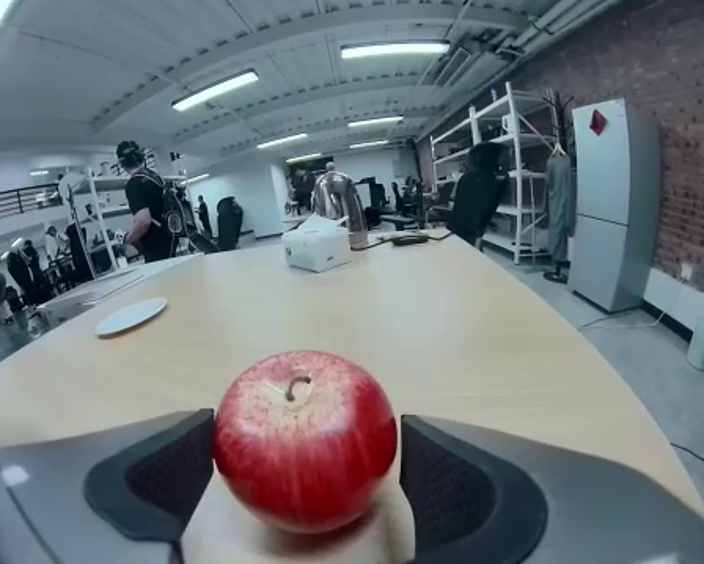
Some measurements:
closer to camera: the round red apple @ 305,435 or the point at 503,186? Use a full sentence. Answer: Looking at the round red apple @ 305,435 and the point at 503,186, the camera sits closer to the round red apple @ 305,435.
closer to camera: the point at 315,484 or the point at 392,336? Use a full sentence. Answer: Looking at the point at 315,484 and the point at 392,336, the camera sits closer to the point at 315,484.
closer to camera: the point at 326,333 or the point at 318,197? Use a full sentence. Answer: Looking at the point at 326,333 and the point at 318,197, the camera sits closer to the point at 326,333.
